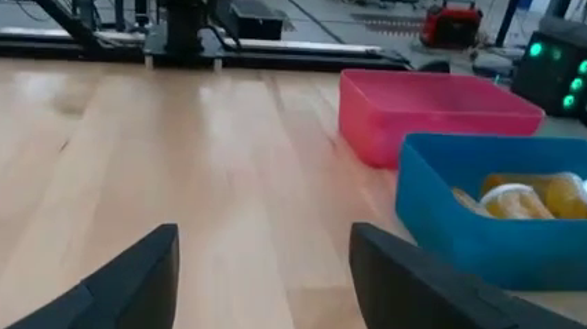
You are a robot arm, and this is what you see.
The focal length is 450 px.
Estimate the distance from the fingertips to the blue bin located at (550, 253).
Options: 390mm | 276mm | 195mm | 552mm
276mm
